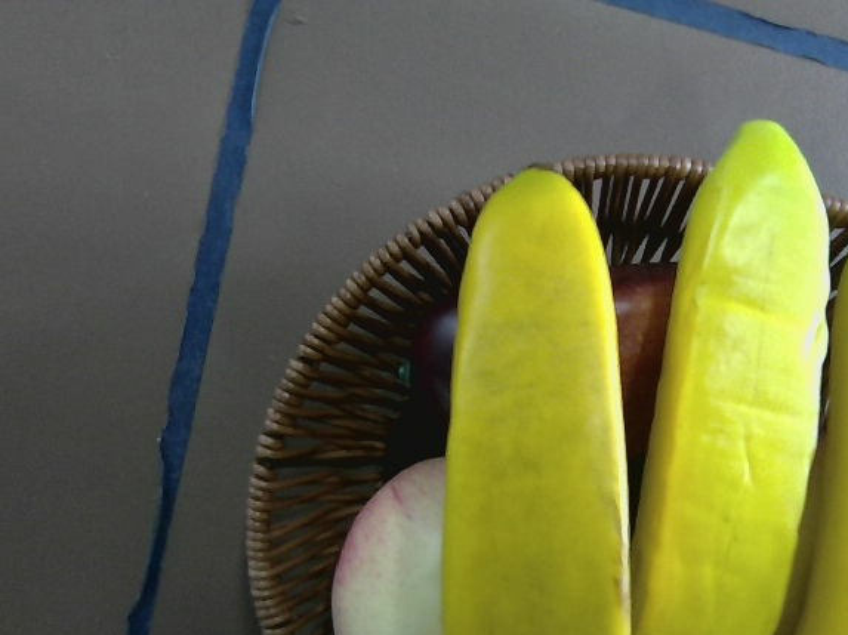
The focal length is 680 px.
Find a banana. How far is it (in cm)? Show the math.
Position in the image: (537, 610)
Endpoints: (449, 441), (622, 438)
Size in the image = sqrt((622 - 449)^2 + (441 - 438)^2) = 173 px
Real size: about 3.3 cm
Depth = focal length * real size / size in the image = 680 * 3.3 / 173 = 13.0 cm
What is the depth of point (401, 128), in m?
0.238
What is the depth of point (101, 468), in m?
0.244
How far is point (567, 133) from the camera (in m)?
0.242
